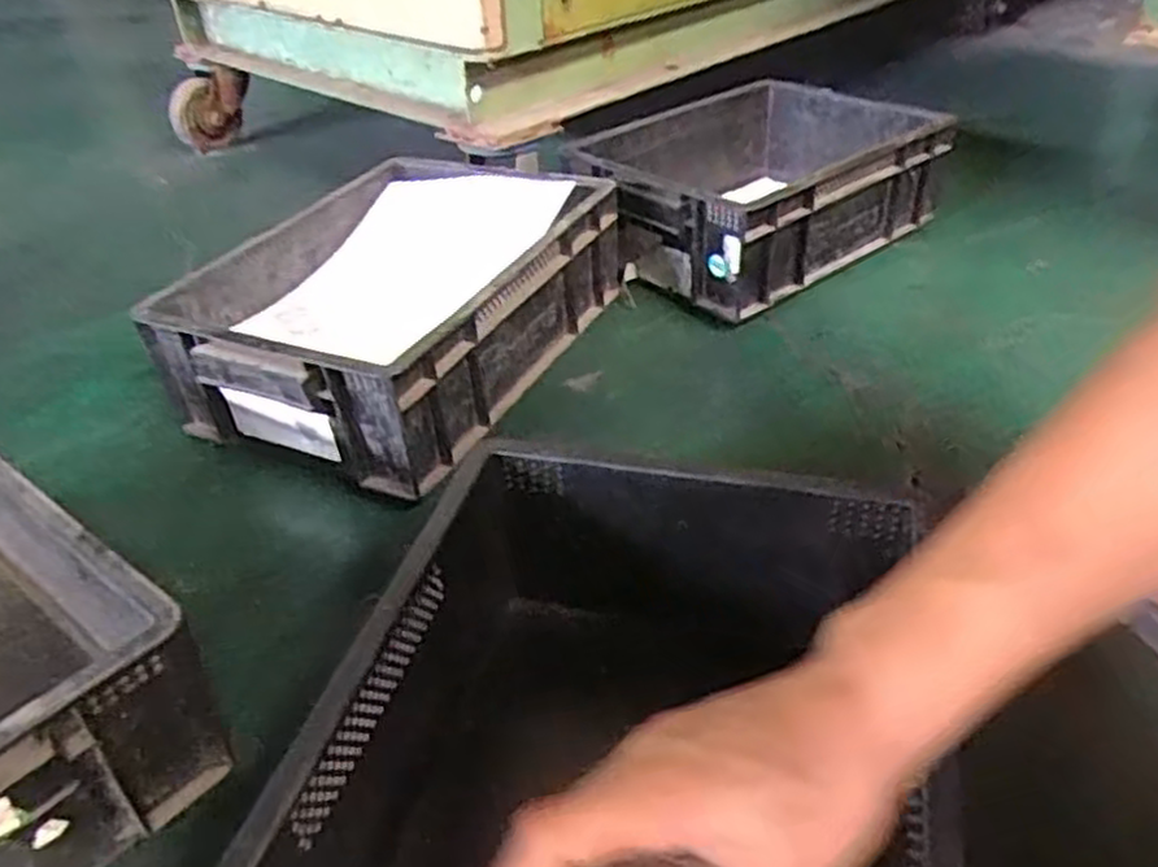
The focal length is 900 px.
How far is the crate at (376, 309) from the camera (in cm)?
74.4
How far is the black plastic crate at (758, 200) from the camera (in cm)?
94.6
